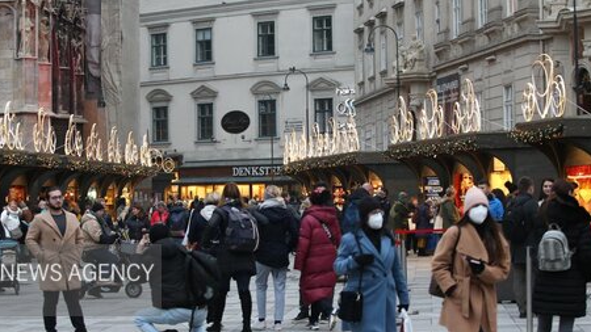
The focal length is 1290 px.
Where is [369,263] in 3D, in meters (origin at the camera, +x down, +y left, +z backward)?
(0.84, -0.64, -11.11)

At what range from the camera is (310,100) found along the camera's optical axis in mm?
74450

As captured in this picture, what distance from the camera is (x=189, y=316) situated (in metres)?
13.5

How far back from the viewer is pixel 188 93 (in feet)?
257

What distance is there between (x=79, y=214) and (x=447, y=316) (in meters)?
30.7

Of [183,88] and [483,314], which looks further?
[183,88]

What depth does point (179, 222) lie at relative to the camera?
81.0 ft

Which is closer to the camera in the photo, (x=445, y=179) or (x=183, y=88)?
(x=445, y=179)

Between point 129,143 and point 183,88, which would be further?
point 183,88

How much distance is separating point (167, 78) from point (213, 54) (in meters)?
3.67

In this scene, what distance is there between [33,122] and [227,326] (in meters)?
28.6

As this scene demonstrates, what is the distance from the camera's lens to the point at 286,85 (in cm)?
7405

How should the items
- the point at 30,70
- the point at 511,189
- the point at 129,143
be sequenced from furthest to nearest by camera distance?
the point at 129,143 → the point at 30,70 → the point at 511,189

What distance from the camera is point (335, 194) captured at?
53.5m

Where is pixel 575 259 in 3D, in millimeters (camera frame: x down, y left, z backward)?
(791, -2379, -10990)

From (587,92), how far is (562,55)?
158 centimetres

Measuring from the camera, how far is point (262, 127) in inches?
3008

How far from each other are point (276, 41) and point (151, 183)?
40.9ft

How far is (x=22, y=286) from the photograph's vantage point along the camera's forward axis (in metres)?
27.4

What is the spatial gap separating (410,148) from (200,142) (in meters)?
39.0

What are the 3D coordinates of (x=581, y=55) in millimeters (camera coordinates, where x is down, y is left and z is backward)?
(-2874, -7441, -33729)

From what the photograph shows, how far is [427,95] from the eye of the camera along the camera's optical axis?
150ft

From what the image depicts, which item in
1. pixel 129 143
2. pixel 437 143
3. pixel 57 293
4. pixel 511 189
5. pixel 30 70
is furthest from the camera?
pixel 129 143
